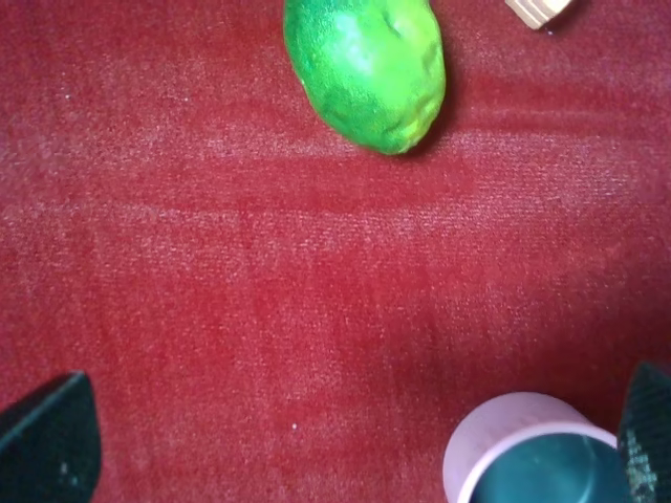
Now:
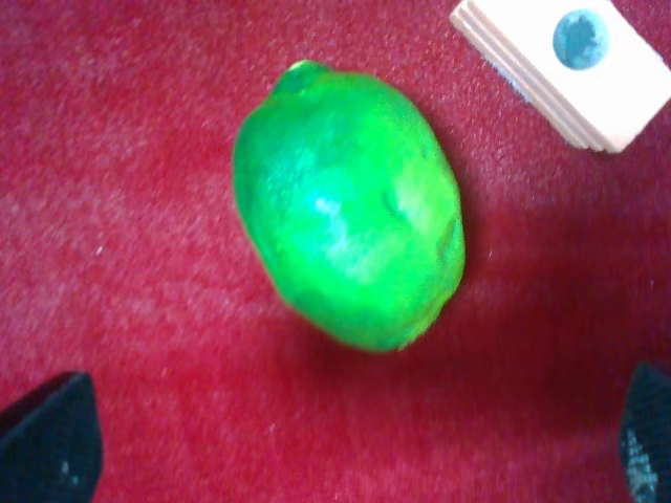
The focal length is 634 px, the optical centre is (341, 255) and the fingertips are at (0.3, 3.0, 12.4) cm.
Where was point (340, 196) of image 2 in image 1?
[355, 11]
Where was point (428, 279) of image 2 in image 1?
[416, 80]
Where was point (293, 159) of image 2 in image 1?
out of view
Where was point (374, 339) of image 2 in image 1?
[380, 130]
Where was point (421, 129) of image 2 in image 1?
out of view
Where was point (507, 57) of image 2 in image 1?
out of view
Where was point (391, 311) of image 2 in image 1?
[390, 100]
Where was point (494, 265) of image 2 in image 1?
[475, 119]
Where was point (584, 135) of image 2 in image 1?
[538, 13]
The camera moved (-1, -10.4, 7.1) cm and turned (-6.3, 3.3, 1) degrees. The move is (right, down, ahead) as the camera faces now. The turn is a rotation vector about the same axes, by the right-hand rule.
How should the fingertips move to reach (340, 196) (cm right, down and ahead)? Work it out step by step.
In image 1: (355, 11)
Lens distortion: small
With the camera's turn undone = (355, 11) rotated by (6.3, -3.3, -1) degrees = (313, -73)
Parallax in y = -73 - 196 = -269 px
Pixels from centre = -73 - 255 = -328 px
Depth = (focal length * move down - pixels from centre * move ahead) / parallax = (634 * (-10.4) - (-328) * 7.1) / (-269) = (-6593.6 - (-2328.8)) / (-269) = -4264.8 / (-269) = 15.9 cm
Right of the camera = (x - centre x) * depth / focal length = (340 - 341) * 15.9 / 634 = 0.0 cm
Down from the camera = (y - centre y) * depth / focal length = (196 - 255) * 15.9 / 634 = -1.5 cm
From the fingertips = (right, down, depth) - fingertips = (0.0, -1.5, 15.9) - (0.3, 3.0, 12.4) = (-0.3, -4.5, 3.5) cm
Is that point where the fingertips would close? no
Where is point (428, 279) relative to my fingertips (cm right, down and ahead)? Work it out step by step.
In image 1: (416, 80)
Lens distortion: small
With the camera's turn undone = (416, 80) rotated by (6.3, -3.3, -1) degrees = (377, 2)
Parallax in y = 2 - 279 = -277 px
Pixels from centre = 2 - 255 = -253 px
Depth = (focal length * move down - pixels from centre * move ahead) / parallax = (634 * (-10.4) - (-253) * 7.1) / (-277) = (-6593.6 - (-1796.3)) / (-277) = -4797.3 / (-277) = 17.3 cm
Right of the camera = (x - centre x) * depth / focal length = (428 - 341) * 17.3 / 634 = 2.4 cm
Down from the camera = (y - centre y) * depth / focal length = (279 - 255) * 17.3 / 634 = 0.7 cm
From the fingertips = (right, down, depth) - fingertips = (2.4, 0.7, 17.3) - (0.3, 3.0, 12.4) = (2.1, -2.3, 4.9) cm
Is that point where the fingertips would close? no
